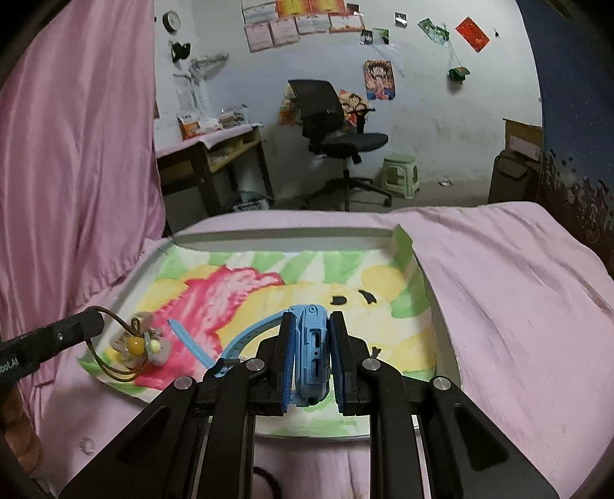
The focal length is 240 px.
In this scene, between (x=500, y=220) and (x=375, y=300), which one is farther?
(x=500, y=220)

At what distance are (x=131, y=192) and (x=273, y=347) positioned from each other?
0.86 meters

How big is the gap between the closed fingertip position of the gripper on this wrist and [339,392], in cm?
5.9

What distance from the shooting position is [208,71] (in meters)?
1.35

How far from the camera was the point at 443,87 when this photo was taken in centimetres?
137.6

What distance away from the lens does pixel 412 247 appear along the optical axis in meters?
0.25

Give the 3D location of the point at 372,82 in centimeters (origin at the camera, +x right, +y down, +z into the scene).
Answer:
(50.6, -140.9, 144.2)

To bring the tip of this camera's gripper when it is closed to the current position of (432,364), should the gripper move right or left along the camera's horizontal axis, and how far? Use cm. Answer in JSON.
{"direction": "right", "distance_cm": 10.2}

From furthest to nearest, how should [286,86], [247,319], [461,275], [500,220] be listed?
[286,86]
[500,220]
[461,275]
[247,319]

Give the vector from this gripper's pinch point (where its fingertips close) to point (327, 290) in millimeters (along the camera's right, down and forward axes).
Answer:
(20, -1, 128)

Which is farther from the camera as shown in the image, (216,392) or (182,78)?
(182,78)

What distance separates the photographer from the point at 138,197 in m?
0.65

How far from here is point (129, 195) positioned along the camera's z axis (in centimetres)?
62.7

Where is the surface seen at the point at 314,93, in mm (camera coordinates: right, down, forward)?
(41, -1156, 1358)

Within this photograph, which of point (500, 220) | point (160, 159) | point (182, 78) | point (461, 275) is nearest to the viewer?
point (461, 275)

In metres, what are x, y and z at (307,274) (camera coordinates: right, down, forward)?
(-0.002, 0.019, 0.282)

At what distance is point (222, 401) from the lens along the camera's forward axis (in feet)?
0.19

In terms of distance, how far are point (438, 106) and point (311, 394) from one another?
7.390ft

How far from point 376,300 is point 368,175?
6.172 ft

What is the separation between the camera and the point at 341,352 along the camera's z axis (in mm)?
86

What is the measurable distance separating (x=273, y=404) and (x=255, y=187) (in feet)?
6.69

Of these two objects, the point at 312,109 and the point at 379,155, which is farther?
the point at 379,155

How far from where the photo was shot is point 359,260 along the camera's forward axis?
0.30 meters

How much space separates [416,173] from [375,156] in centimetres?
37.9

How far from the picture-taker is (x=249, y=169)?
6.067ft

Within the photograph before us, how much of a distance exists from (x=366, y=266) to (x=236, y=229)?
0.19m

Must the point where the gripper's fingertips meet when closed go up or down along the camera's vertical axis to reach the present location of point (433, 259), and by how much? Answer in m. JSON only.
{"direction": "up", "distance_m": 0.035}
